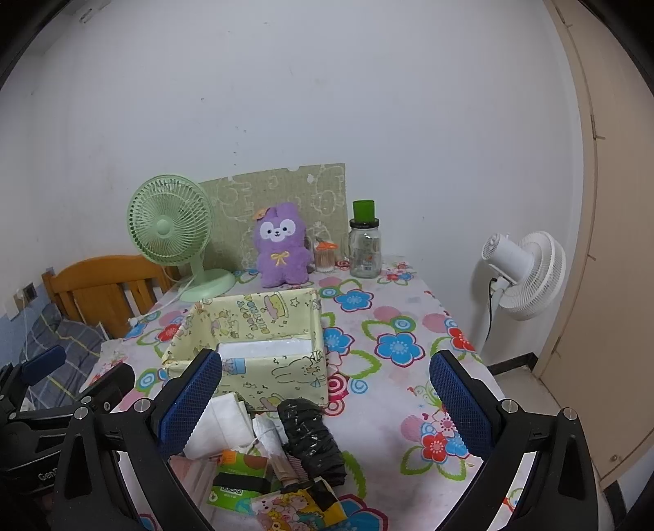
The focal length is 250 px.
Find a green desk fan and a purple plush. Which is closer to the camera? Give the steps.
Green desk fan: pixel (169, 213), depth ≈ 44.8 cm
Purple plush: pixel (282, 260), depth ≈ 59.7 cm
Comparison: 44.8 < 59.7
Answer: green desk fan
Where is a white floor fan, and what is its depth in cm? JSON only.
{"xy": [530, 266], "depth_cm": 54.8}
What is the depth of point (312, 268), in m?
0.700
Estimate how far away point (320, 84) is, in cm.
52.9
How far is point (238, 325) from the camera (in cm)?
39.2
